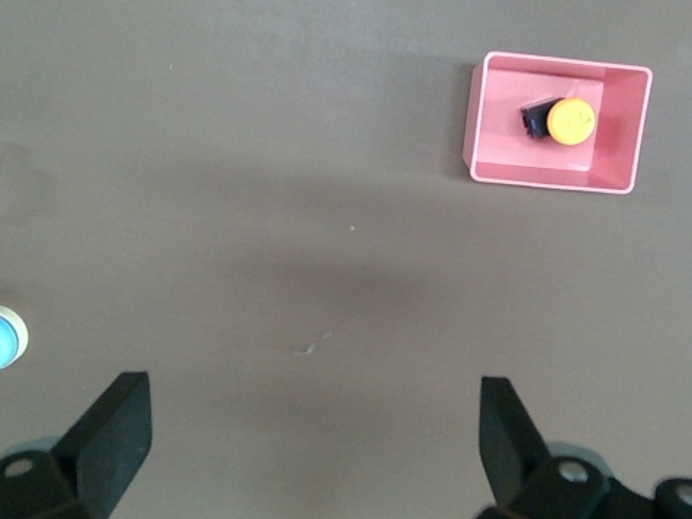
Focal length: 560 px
Would the yellow button go between two walls 3 in apart?
A) Yes B) No
A)
